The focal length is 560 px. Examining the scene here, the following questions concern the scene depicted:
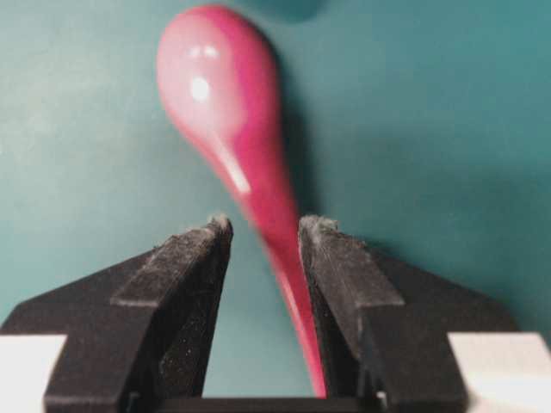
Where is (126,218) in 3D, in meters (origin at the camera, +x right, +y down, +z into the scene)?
(-0.054, 0.001, 0.208)

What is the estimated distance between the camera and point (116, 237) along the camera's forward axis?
208 millimetres

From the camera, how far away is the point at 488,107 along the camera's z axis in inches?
7.12

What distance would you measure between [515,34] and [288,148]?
82 millimetres

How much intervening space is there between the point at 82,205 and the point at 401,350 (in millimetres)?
161

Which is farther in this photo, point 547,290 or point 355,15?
point 355,15

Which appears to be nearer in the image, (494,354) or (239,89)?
(494,354)

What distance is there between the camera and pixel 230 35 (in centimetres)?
18.7

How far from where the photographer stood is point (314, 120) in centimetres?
19.5

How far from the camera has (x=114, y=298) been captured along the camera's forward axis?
97 mm

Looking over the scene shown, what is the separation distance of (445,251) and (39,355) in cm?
13.4

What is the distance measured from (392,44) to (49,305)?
0.144 metres

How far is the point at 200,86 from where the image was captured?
0.186 metres

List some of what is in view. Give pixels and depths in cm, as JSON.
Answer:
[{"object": "spoon", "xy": [226, 102], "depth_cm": 18.4}]

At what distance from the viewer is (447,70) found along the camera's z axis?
18.5 centimetres

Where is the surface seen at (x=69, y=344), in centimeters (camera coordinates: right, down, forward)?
(-3.0, 1.9, 8.3)

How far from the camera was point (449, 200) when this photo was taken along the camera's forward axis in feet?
0.594

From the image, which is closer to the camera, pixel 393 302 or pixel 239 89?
pixel 393 302
